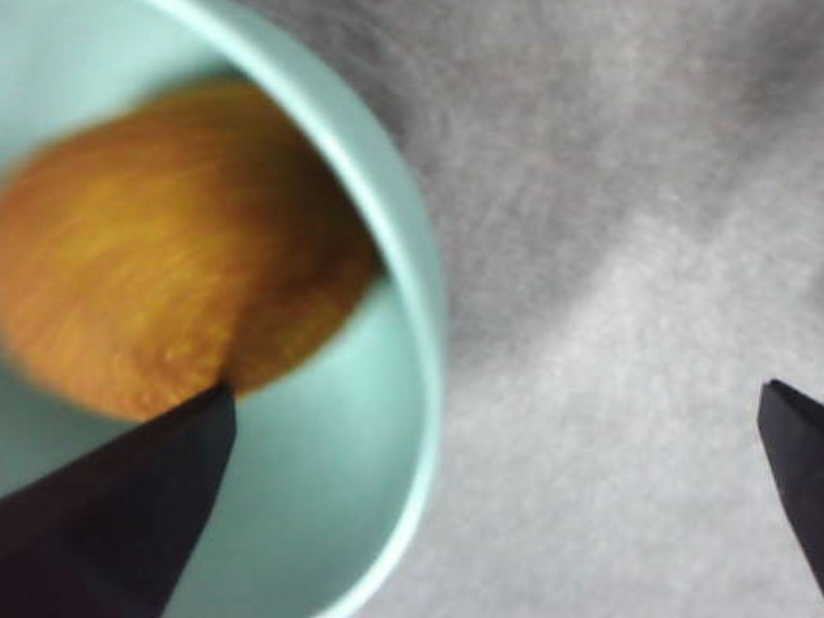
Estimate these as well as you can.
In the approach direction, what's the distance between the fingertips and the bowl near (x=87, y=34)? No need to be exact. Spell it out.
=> two centimetres
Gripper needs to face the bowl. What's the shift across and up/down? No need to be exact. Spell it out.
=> left by seven centimetres / up by six centimetres
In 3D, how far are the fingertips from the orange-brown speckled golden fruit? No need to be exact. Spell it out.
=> six centimetres
